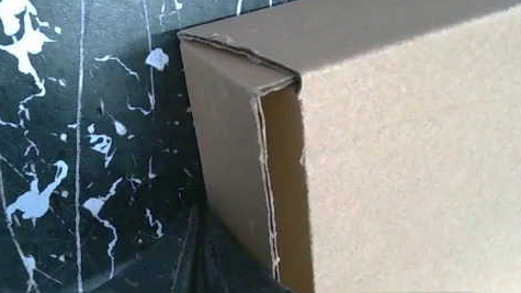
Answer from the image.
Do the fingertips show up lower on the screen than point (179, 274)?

no

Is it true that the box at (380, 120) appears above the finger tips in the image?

yes

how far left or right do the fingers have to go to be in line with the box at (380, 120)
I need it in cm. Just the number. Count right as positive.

+4.3

